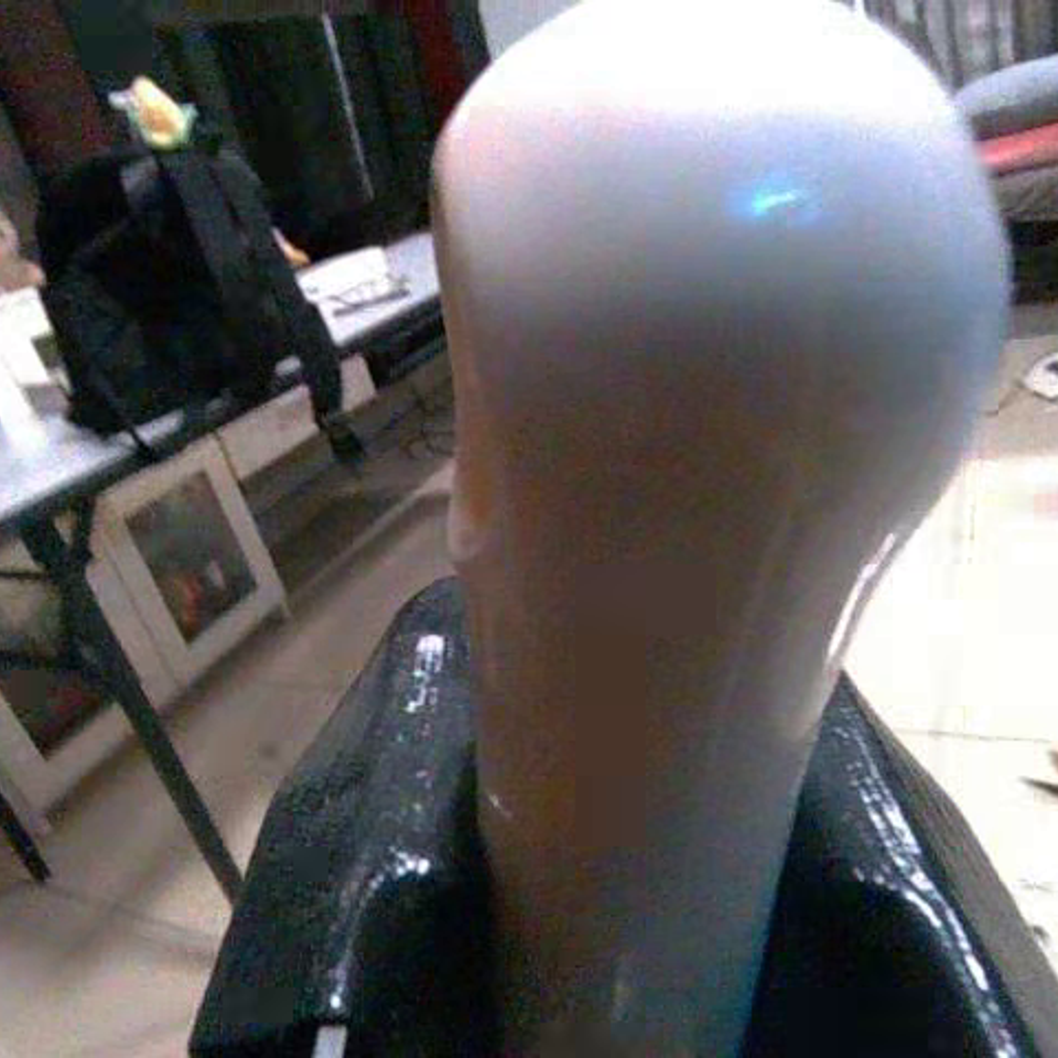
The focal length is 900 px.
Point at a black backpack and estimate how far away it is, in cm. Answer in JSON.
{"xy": [175, 303], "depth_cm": 91.9}
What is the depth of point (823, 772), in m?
0.063
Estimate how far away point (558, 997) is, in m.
0.061
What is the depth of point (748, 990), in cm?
6.1
